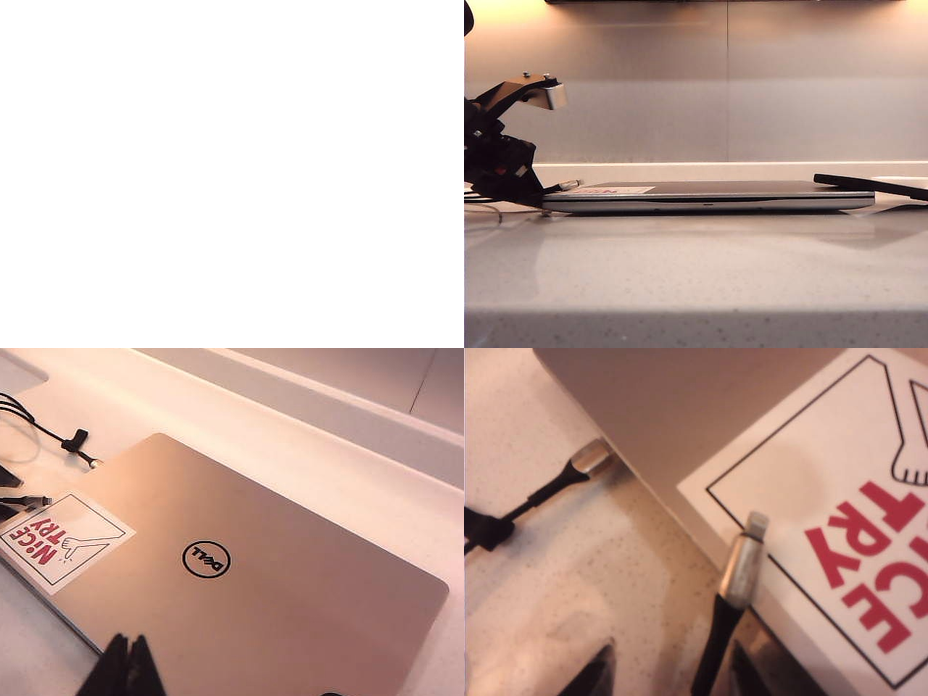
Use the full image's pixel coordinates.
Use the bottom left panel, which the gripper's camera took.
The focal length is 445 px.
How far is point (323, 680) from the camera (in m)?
0.294
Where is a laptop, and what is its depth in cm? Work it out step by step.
Pixel: (247, 590)
Edges: (44, 507), (396, 693)
Size in the image = √((396 - 44)² + (693 - 507)²) = 398 px
Physical size ≈ 31.0 cm
Distance = focal length · physical size / size in the image = 445 · 31.0 / 398 = 34.7 cm
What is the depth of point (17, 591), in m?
0.365
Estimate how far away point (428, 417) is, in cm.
48.2
